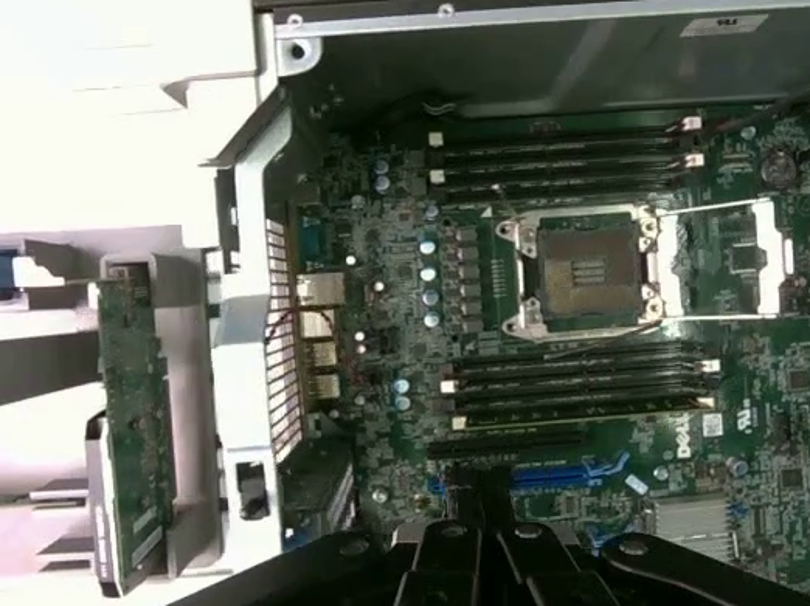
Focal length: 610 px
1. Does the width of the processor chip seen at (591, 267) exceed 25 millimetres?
yes
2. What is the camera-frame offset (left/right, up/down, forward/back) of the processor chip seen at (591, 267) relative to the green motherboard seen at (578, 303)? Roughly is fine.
right by 8 millimetres; up by 20 millimetres; back by 1 millimetre
